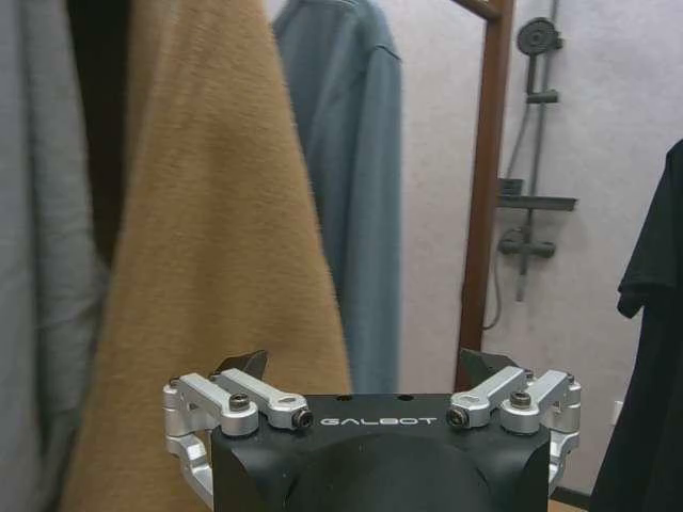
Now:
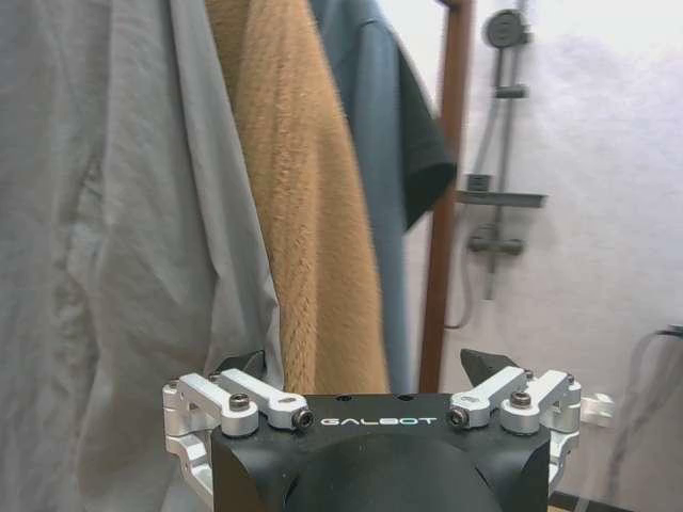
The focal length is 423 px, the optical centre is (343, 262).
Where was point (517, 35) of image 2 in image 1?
[549, 42]
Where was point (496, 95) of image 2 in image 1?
[528, 100]
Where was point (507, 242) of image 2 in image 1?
[538, 245]
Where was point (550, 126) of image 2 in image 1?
[583, 130]
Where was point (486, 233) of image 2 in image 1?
[517, 236]
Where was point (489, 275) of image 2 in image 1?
[520, 277]
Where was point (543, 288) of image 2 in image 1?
[575, 290]
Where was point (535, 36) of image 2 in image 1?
[567, 42]
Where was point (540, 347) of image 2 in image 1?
[572, 348]
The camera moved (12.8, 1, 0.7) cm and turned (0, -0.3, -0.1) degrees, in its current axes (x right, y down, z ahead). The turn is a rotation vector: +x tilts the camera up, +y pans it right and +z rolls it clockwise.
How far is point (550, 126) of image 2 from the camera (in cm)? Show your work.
Match in image 1: (583, 130)
Lens distortion: small
Without the rotation = (583, 130) rotated by (0, 0.3, 0.1) degrees = (586, 130)
Disparity in x = 586 - 550 = 36 px
Pixels from centre = 586 - 343 = 243 px
Depth = (focal length * move right - pixels from centre * move ahead) / disparity = (423 * 12.8 - 243 * 0.7) / 36 = (5414.4 - 170.1) / 36 = 5244.3 / 36 = 145.7 cm
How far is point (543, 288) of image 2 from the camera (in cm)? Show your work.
Match in image 1: (575, 290)
Lens distortion: small
Without the rotation = (575, 290) rotated by (0, 0.3, 0.1) degrees = (578, 290)
Disparity in x = 578 - 543 = 35 px
Pixels from centre = 578 - 343 = 235 px
Depth = (focal length * move right - pixels from centre * move ahead) / disparity = (423 * 12.8 - 235 * 0.7) / 35 = (5414.4 - 164.5) / 35 = 5249.9 / 35 = 150.0 cm
